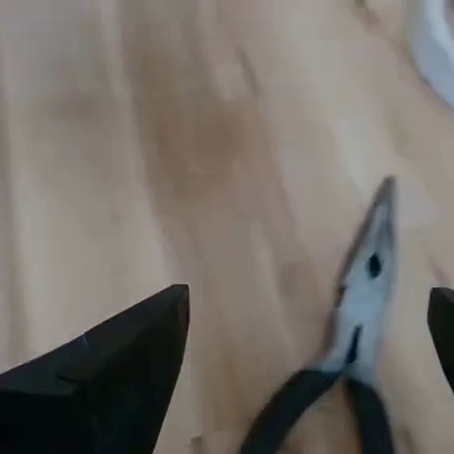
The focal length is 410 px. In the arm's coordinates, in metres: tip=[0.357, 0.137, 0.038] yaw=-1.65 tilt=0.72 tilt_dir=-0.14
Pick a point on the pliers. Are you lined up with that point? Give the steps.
Pliers: pixel (367, 279)
Spot straight below the gripper: (295, 321)
Gap right in the image: about 0.027 m
Gap up in the image: about 0.016 m
Image right, in the arm's axes = (cos(yaw), sin(yaw)) = (cos(-1.65), sin(-1.65)) = (-0.079, -0.997)
Image up, in the arm's axes = (-sin(yaw), cos(yaw)) = (0.997, -0.079)
Move = gap right * image right + gap up * image up = 0.027 * (-0.079, -0.997) + 0.016 * (0.997, -0.079) = (0.014, -0.028) m
New position = tip + move = (0.357, 0.137) + (0.014, -0.028) = (0.371, 0.109) m
Length of the move = sqrt(0.014^2 + (-0.028)^2) = 0.031 m
Lined up (within 0.02 m)? 0.031 >= 0.02, so no
